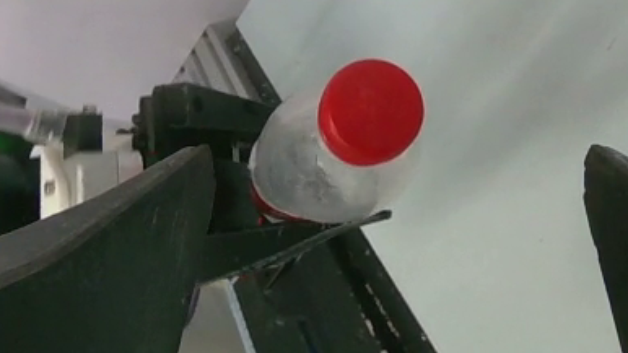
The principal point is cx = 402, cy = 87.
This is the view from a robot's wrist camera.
### Give the bottle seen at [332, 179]'s location relative to the fingertip point as (x, y, z) in mm; axes follow the camera with x right, y down, z forward.
-28, 22, 119

